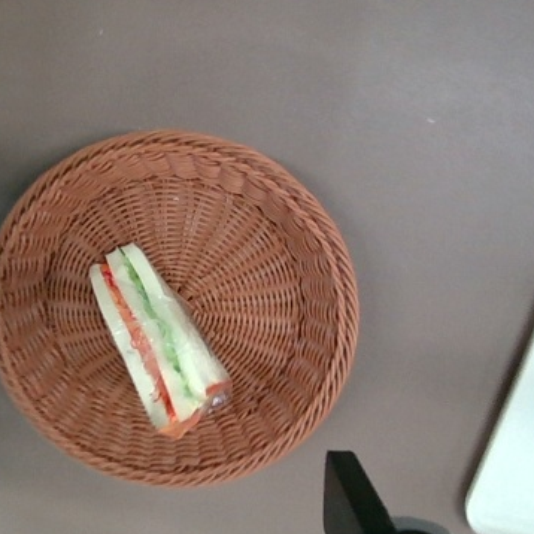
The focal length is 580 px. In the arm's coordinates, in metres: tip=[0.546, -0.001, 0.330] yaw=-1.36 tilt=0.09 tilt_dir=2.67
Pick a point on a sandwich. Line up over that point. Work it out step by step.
Sandwich: pixel (179, 381)
Going straight down, the gripper lands at: (207, 245)
Offset right in the picture ≈ -0.015 m
Offset up in the picture ≈ -0.076 m
Picture right, in the arm's axes = (cos(yaw), sin(yaw)) = (cos(-1.36), sin(-1.36)) = (0.209, -0.978)
Picture up, in the arm's axes = (-sin(yaw), cos(yaw)) = (0.978, 0.209)
Move = offset right * picture right + offset up * picture up = -0.015 * (0.209, -0.978) + (-0.076) * (0.978, 0.209) = (-0.077, -0.001) m
Target = tip + move = (0.546, -0.001) + (-0.077, -0.001) = (0.469, -0.002) m
Distance to move = sqrt((-0.077)^2 + (-0.001)^2) = 0.077 m
Lined up before the move (within 0.02 m)? 0.077 >= 0.02, so no
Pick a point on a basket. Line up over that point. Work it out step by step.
Basket: pixel (255, 258)
Going straight down, the gripper lands at: (207, 245)
Offset right in the picture ≈ 0.040 m
Offset up in the picture ≈ -0.011 m
Picture right, in the arm's axes = (cos(yaw), sin(yaw)) = (cos(-1.36), sin(-1.36)) = (0.209, -0.978)
Picture up, in the arm's axes = (-sin(yaw), cos(yaw)) = (0.978, 0.209)
Move = offset right * picture right + offset up * picture up = 0.040 * (0.209, -0.978) + (-0.011) * (0.978, 0.209) = (-0.002, -0.041) m
Target = tip + move = (0.546, -0.001) + (-0.002, -0.041) = (0.544, -0.042) m
Distance to move = sqrt((-0.002)^2 + (-0.041)^2) = 0.041 m
Lined up before the move (within 0.02 m)? 0.041 >= 0.02, so no
